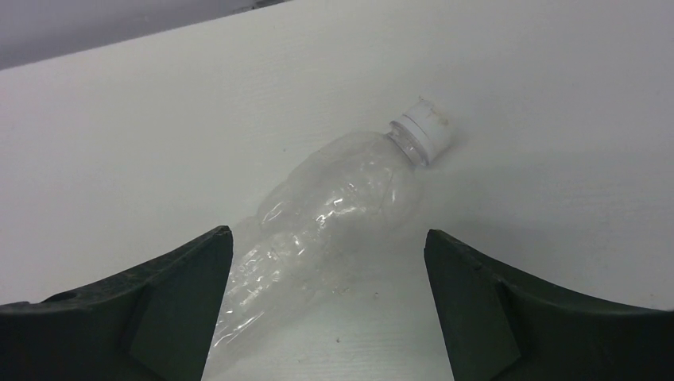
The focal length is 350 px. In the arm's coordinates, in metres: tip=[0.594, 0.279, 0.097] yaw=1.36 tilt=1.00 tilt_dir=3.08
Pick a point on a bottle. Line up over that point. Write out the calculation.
Bottle: pixel (347, 196)
Spot straight below the gripper: (355, 230)
Offset right in the picture: about -0.005 m
Offset up in the picture: about 0.022 m
Picture right, in the arm's axes = (cos(yaw), sin(yaw)) = (cos(1.36), sin(1.36)) = (0.209, 0.978)
Picture up, in the arm's axes = (-sin(yaw), cos(yaw)) = (-0.978, 0.209)
Move = offset right * picture right + offset up * picture up = -0.005 * (0.209, 0.978) + 0.022 * (-0.978, 0.209) = (-0.023, 0.000) m
Goal = tip + move = (0.594, 0.279) + (-0.023, 0.000) = (0.571, 0.279) m
Length of the move = sqrt((-0.023)^2 + 0.000^2) = 0.023 m
Lined up to begin with (within 0.02 m)? 0.023 >= 0.02, so no
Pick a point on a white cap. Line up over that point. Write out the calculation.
White cap: pixel (422, 122)
Spot straight below the gripper: (355, 230)
Offset right in the picture: about 0.043 m
Offset up in the picture: about 0.065 m
Picture right, in the arm's axes = (cos(yaw), sin(yaw)) = (cos(1.36), sin(1.36)) = (0.209, 0.978)
Picture up, in the arm's axes = (-sin(yaw), cos(yaw)) = (-0.978, 0.209)
Move = offset right * picture right + offset up * picture up = 0.043 * (0.209, 0.978) + 0.065 * (-0.978, 0.209) = (-0.055, 0.056) m
Goal = tip + move = (0.594, 0.279) + (-0.055, 0.056) = (0.539, 0.335) m
Length of the move = sqrt((-0.055)^2 + 0.056^2) = 0.078 m
Lined up to begin with (within 0.02 m)? 0.078 >= 0.02, so no
